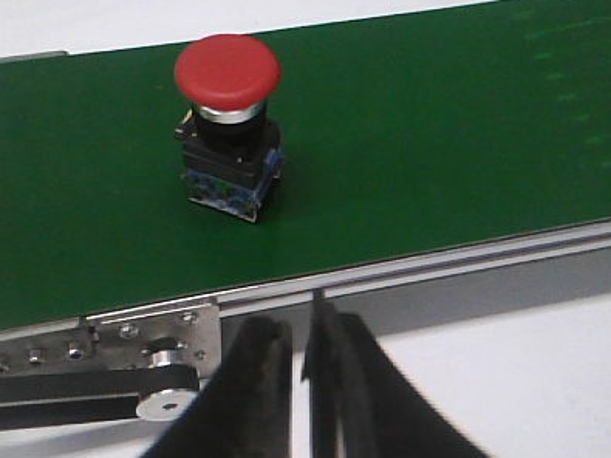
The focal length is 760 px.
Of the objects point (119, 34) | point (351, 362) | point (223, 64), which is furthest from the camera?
point (119, 34)

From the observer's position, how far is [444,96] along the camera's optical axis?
0.375 m

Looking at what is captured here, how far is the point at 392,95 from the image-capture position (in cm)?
37.5

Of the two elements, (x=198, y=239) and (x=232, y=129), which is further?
(x=198, y=239)

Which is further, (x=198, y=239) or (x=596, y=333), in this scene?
(x=596, y=333)

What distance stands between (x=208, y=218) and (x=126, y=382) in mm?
76

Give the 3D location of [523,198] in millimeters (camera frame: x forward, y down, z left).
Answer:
(340, -14, -97)

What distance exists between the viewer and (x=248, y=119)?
281 mm

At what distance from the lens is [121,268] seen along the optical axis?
0.315 meters

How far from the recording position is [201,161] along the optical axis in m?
0.303

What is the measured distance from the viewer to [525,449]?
34.8 centimetres

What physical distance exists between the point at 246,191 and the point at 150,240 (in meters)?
0.049

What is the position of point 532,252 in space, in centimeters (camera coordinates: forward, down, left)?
(33.8, 1.0, -10.0)

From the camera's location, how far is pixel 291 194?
0.339m

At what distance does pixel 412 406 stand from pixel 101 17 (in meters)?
0.468

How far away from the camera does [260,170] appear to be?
1.005 feet

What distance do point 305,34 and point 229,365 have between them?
318 millimetres

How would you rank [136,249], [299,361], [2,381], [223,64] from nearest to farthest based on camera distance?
[223,64] → [2,381] → [136,249] → [299,361]

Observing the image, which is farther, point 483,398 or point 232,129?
point 483,398

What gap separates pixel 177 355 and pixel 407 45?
0.198 m

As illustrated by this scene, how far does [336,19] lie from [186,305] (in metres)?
0.276

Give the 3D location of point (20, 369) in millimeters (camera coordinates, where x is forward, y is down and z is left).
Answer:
(305, 55, 113)

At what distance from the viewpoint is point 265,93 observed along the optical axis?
0.274m
